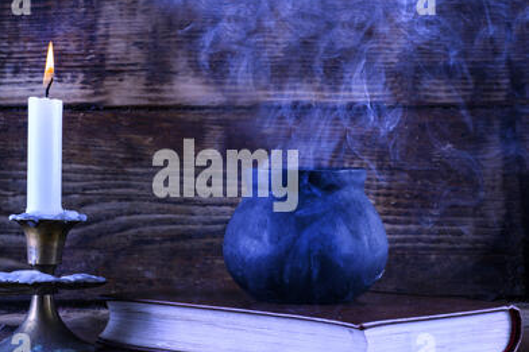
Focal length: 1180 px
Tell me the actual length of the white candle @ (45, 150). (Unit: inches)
about 4.2 inches
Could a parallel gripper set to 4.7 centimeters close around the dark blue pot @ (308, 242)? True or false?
false
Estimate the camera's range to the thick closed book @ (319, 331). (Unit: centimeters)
about 69.3 centimeters
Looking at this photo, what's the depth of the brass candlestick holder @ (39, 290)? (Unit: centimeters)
about 73.5 centimeters
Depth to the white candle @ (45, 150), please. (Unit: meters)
about 0.741 meters
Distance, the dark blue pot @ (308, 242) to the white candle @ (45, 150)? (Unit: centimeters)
about 17.5 centimeters
